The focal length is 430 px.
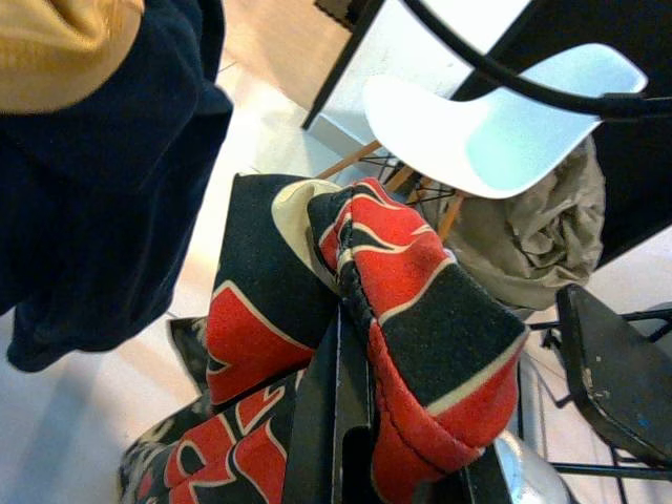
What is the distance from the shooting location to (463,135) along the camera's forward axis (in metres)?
1.117

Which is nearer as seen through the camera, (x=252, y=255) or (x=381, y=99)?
(x=252, y=255)

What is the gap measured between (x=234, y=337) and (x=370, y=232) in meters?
0.054

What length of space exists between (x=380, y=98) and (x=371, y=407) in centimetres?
107.2

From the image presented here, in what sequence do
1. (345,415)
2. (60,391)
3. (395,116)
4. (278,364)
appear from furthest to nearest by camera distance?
(395,116), (60,391), (278,364), (345,415)

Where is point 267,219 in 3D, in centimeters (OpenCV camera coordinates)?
(-2.0, -0.9, 12.2)

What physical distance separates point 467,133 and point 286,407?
112.2cm

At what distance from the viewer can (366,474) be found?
6.5 centimetres

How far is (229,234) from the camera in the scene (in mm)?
125

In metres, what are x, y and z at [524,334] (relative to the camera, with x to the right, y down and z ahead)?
(0.027, 0.012, 0.062)

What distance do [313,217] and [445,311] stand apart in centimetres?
5.4

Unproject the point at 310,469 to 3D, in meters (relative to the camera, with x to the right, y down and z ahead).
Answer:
(-0.004, 0.032, 0.062)

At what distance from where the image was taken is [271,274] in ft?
0.378

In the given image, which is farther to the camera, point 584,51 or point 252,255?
point 584,51

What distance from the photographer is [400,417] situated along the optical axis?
0.061 m

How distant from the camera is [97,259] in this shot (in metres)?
0.277

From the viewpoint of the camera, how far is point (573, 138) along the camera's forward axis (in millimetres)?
871

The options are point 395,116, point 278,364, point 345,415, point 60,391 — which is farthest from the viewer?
point 395,116

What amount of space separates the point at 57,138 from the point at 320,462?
178mm

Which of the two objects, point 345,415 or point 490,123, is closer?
point 345,415

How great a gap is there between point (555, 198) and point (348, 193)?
121.7 cm

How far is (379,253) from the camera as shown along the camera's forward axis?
8.2 centimetres

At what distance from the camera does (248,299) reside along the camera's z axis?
4.57 inches
